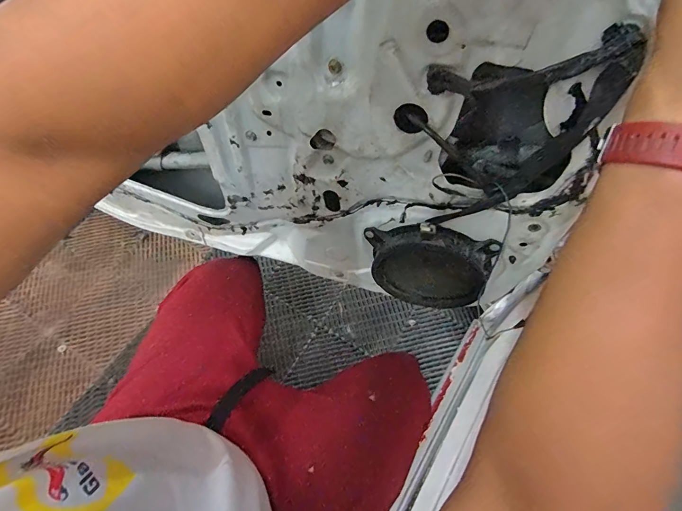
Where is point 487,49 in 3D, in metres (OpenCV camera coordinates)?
(0.122, -0.171, 0.307)

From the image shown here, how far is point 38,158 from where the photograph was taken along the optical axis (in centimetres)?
17.0

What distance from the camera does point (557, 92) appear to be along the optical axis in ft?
1.018

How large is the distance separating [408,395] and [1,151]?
571mm

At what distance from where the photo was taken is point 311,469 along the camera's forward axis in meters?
0.525

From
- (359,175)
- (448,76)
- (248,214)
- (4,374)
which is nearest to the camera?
(448,76)

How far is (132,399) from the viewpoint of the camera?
564mm

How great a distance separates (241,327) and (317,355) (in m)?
0.365

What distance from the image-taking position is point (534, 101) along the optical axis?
32.5 cm

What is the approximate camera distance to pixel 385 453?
531 millimetres

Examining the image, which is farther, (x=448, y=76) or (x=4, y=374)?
(x=4, y=374)

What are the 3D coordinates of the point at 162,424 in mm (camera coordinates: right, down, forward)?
(-205, 194, 424)

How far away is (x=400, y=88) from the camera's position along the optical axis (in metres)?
0.351

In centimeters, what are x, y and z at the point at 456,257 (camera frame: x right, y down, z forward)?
(15.5, 0.2, 49.6)

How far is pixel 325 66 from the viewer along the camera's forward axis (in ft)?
1.216

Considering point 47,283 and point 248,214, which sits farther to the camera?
point 47,283

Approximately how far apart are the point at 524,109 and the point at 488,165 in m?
0.066

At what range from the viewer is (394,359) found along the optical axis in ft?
2.089

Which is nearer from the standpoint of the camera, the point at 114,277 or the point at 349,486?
the point at 349,486

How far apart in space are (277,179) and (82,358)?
79.3 centimetres

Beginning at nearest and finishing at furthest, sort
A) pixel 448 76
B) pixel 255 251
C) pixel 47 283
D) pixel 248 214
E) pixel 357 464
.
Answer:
1. pixel 448 76
2. pixel 357 464
3. pixel 248 214
4. pixel 255 251
5. pixel 47 283

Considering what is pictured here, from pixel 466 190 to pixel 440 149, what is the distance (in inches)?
2.24

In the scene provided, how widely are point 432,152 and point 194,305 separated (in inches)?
19.71
